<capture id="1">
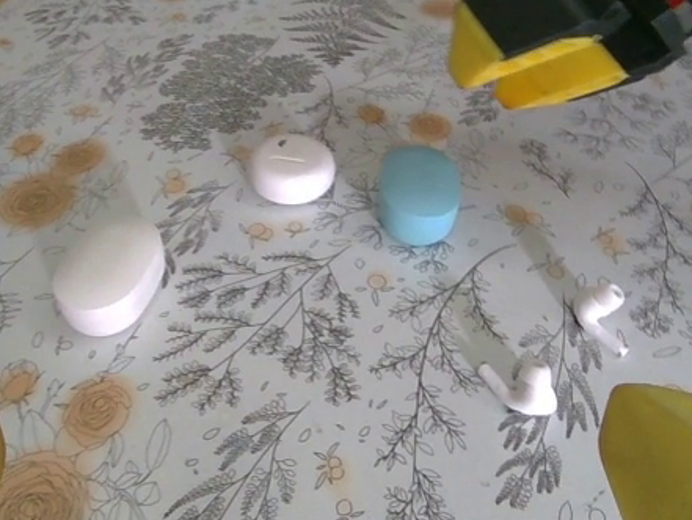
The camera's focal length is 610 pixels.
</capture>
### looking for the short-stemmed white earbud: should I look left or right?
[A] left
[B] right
B

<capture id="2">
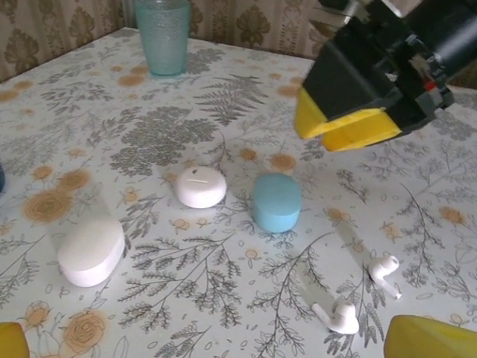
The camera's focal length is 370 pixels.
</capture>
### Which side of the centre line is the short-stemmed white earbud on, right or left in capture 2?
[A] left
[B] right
B

